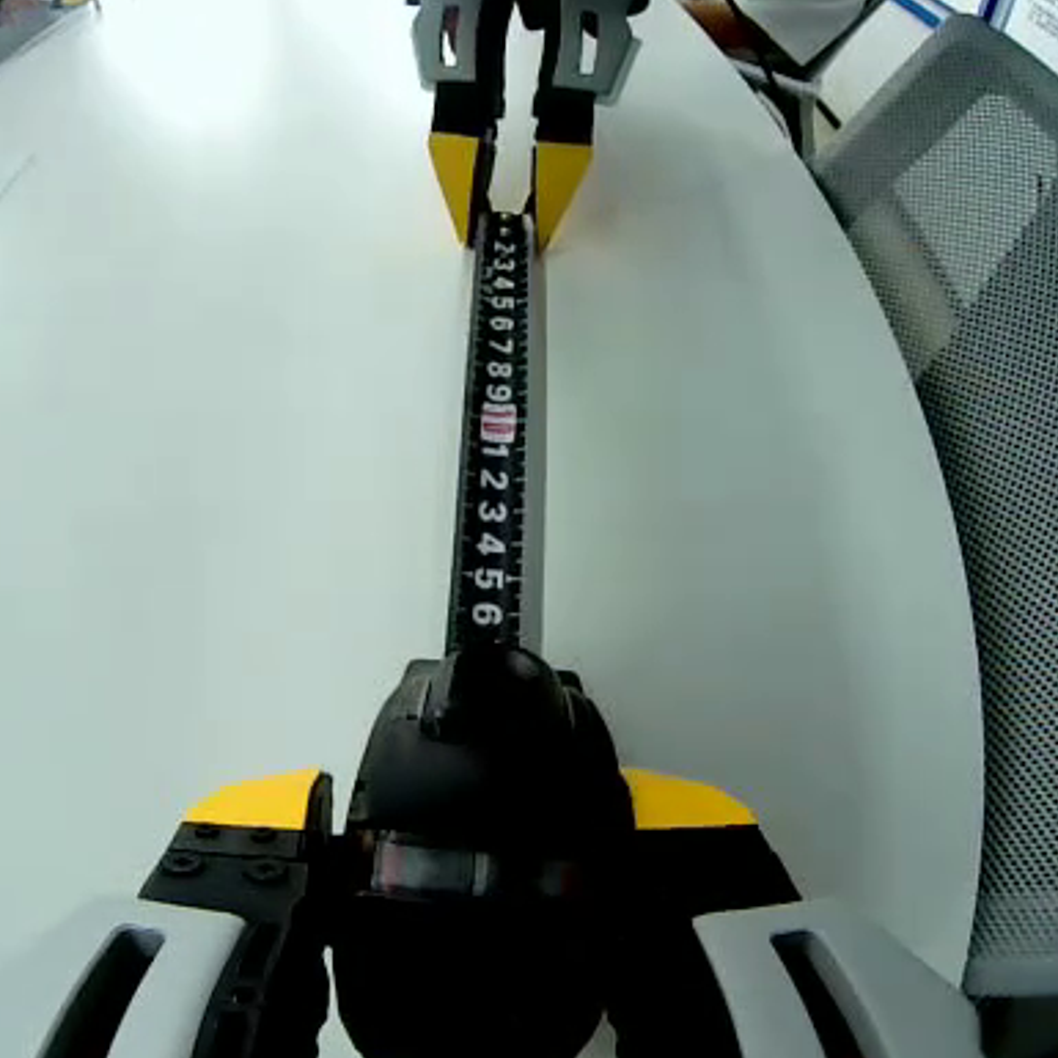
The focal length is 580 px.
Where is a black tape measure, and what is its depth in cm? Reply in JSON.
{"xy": [496, 402], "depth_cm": 19.4}
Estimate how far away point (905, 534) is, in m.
0.190
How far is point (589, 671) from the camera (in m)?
0.173
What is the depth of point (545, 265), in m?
0.231
